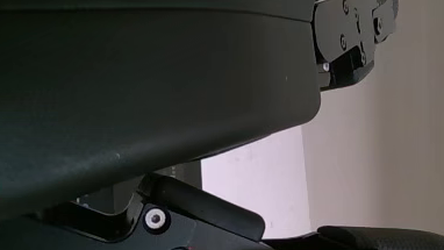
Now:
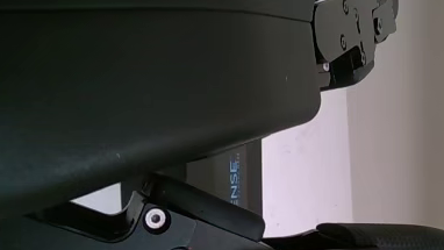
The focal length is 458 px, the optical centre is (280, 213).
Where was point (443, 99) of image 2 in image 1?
[394, 100]
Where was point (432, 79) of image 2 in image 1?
[383, 80]
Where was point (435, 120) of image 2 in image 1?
[387, 120]
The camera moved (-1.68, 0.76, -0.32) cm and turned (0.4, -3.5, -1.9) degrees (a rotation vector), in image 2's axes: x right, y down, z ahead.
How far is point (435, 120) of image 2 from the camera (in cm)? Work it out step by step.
Match in image 1: (387, 120)
Lens distortion: small
With the camera's turn undone = (387, 120) rotated by (-0.4, 3.5, 1.9) degrees = (420, 126)
Shift in x = 420 - 435 = -15 px
Pixels from centre = 420 - 280 = 140 px
Depth = (focal length · move right - pixels from centre · move ahead) / shift = (458 · (-1.68) - 140 · (-0.32)) / (-15) = (-769.44 - (-44.8)) / (-15) = -724.64 / (-15) = 48.3 cm
